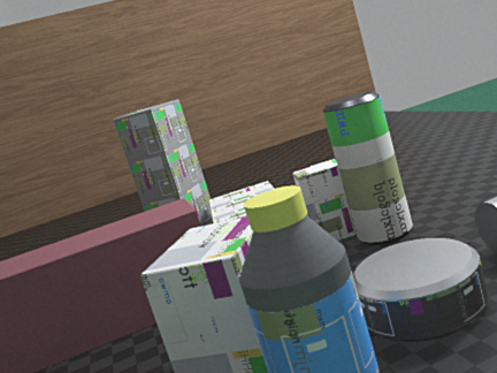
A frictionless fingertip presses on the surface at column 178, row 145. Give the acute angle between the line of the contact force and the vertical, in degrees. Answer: About 90 deg
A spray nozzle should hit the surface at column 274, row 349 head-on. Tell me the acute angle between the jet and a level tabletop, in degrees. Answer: About 1 deg
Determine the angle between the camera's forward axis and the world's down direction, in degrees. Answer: About 78 deg
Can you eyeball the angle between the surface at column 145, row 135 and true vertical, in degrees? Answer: About 0 deg
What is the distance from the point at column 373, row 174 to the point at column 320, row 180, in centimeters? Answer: About 6.5 centimetres
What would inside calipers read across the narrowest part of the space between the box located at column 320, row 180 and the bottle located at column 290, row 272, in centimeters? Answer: About 21.9 centimetres
